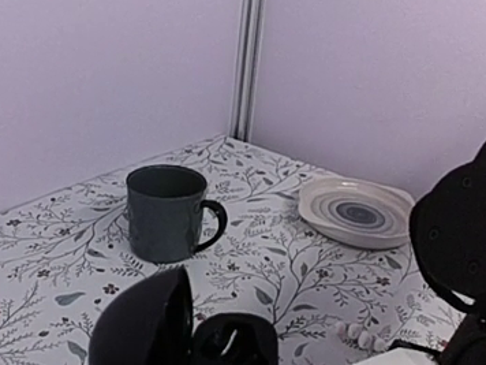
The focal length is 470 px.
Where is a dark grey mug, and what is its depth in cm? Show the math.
Position in the image: (172, 227)
Edge pixels: (128, 216), (225, 209)
Size in pixels = sqrt((225 - 128)**2 + (216 - 209)**2) = 97 px
Physical size ~ 10.7 cm
Distance = focal length * physical size / size in pixels = 470 * 10.7 / 97 = 51.8 cm
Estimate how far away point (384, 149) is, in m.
0.79
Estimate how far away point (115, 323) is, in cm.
8.6
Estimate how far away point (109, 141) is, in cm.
71.2
